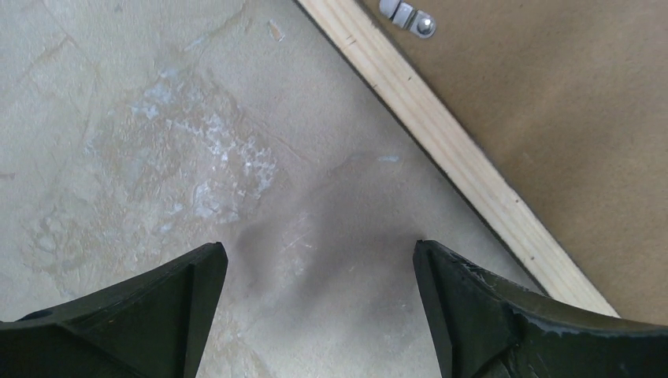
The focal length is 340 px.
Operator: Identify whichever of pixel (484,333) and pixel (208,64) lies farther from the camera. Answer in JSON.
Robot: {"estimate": "pixel (208,64)"}
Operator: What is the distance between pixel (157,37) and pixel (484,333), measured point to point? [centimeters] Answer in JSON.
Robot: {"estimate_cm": 17}
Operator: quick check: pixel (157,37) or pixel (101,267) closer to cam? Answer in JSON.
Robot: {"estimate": "pixel (157,37)"}
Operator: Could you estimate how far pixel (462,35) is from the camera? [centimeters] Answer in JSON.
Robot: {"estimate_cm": 13}
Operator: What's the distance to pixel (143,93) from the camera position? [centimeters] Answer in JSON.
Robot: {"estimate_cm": 15}
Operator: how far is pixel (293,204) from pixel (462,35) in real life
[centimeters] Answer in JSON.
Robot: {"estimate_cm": 10}
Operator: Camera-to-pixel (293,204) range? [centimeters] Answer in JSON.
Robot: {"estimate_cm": 15}
